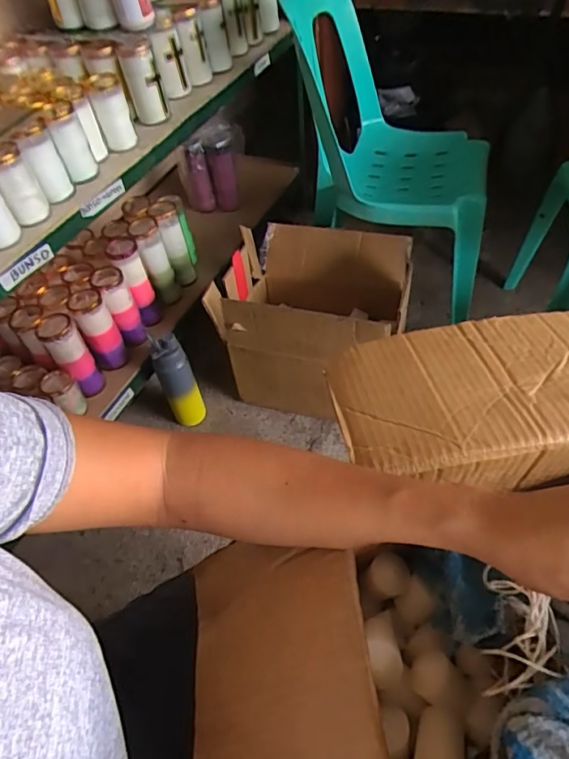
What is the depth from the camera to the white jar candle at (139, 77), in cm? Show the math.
Edges: (129, 39), (158, 124)
True size across the line of sight ≈ 18.6 cm
Size in the image = √((158 - 129)² + (124 - 39)²) = 90 px
Focal length ≈ 500 px
Depth = focal length × true size / size in the image = 500 × 18.6 / 90 = 103.3 cm
